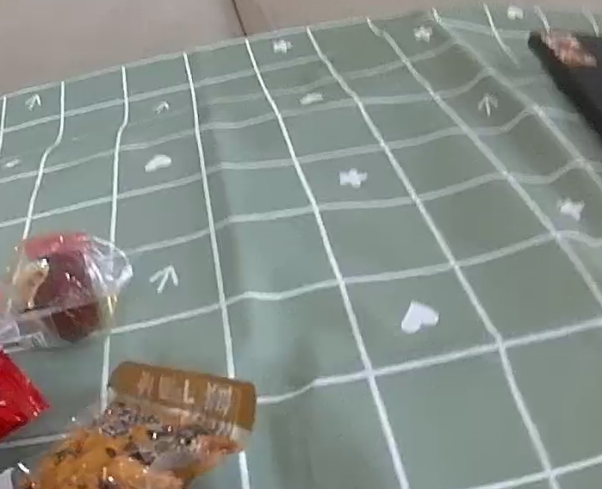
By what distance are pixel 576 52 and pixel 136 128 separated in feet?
0.949

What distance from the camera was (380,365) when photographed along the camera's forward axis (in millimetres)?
218

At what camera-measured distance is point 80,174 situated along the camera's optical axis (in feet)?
1.145

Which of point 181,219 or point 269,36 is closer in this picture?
point 181,219

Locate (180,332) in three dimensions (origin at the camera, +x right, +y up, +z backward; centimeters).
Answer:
(-4.5, -3.3, -23.8)

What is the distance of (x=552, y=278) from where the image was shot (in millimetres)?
244

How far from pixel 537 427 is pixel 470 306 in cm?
5.7

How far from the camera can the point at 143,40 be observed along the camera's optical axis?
0.516m

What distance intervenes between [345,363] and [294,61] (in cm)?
27.6

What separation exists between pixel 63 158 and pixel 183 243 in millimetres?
134

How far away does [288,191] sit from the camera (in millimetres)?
307

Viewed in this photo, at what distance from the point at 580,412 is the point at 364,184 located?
0.149 meters

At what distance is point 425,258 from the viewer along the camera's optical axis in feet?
0.853

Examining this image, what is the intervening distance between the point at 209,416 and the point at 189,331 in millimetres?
79

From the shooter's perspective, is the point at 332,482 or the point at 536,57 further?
the point at 536,57

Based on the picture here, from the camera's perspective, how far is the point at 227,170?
12.87 inches

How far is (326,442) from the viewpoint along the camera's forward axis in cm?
19.5

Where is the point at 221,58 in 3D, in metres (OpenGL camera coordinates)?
(-0.053, 0.139, -0.463)

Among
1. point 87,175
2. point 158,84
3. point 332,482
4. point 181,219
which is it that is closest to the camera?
point 332,482

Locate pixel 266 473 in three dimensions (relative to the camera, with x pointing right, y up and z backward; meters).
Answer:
(-0.009, -0.069, -0.188)

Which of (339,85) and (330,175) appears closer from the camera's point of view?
(330,175)

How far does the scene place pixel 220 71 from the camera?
0.443 metres

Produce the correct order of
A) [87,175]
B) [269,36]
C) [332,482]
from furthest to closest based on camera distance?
[269,36]
[87,175]
[332,482]
